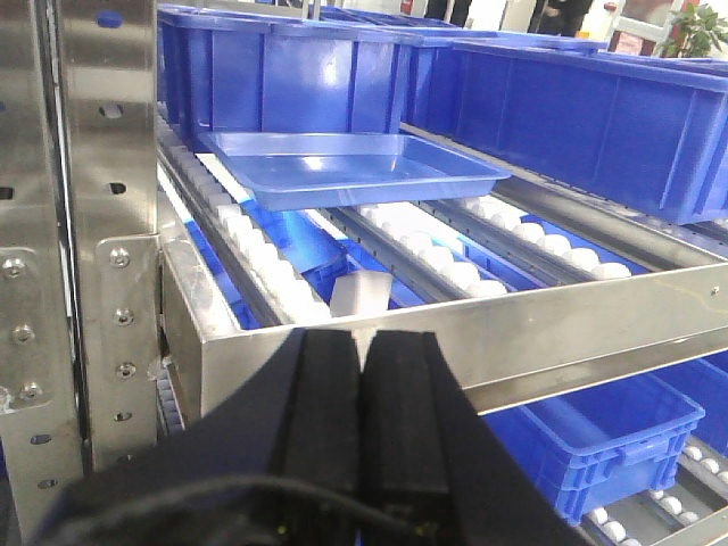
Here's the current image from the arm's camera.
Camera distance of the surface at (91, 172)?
0.339 m.
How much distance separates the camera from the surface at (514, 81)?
0.847 m.
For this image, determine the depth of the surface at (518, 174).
0.744 m.
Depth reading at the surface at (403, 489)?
0.073 m.
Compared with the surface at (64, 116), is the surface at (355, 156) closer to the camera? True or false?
False.
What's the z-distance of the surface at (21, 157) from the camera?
0.322 m.
